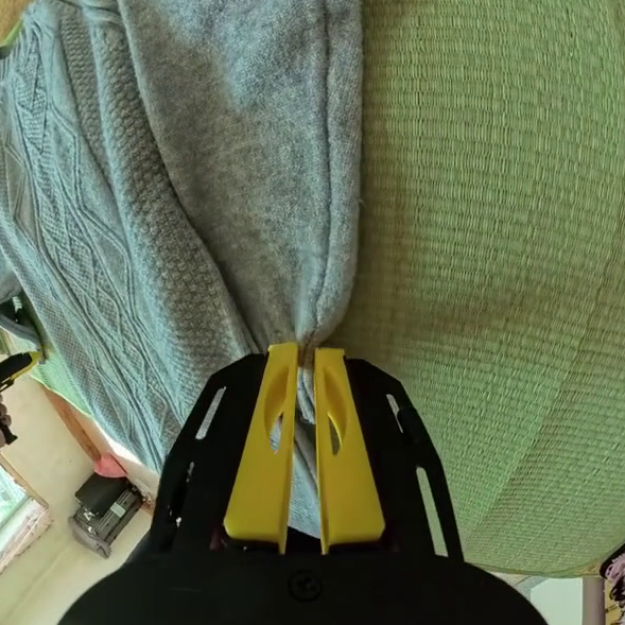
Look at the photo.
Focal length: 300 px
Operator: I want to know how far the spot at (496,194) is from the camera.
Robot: 4.5 in.
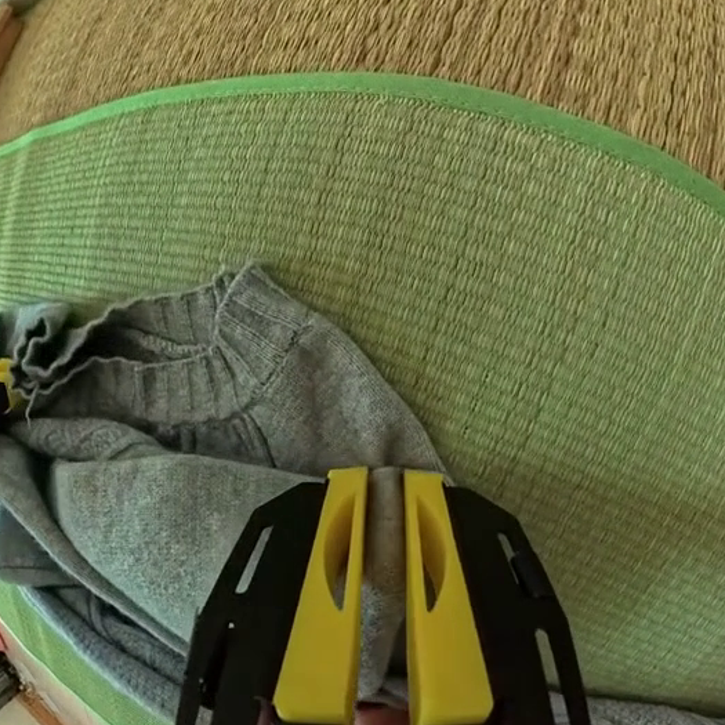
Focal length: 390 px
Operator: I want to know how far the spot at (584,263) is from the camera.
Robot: 6.9 in.
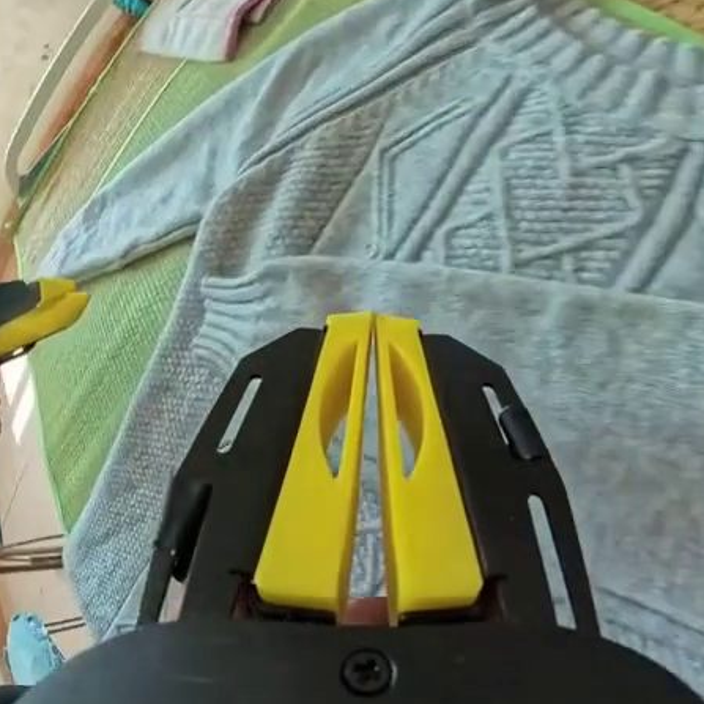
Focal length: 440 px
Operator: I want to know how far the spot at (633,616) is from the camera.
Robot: 6.7 in.
